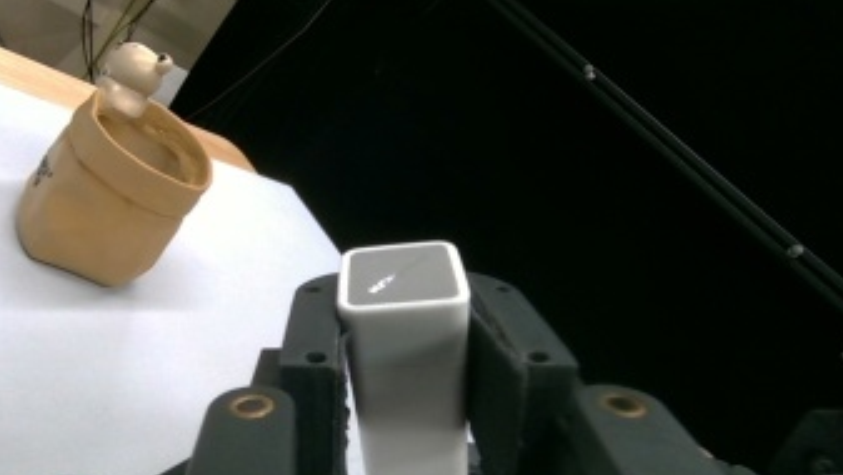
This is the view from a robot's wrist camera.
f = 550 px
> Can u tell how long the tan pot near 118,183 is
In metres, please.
0.100 metres
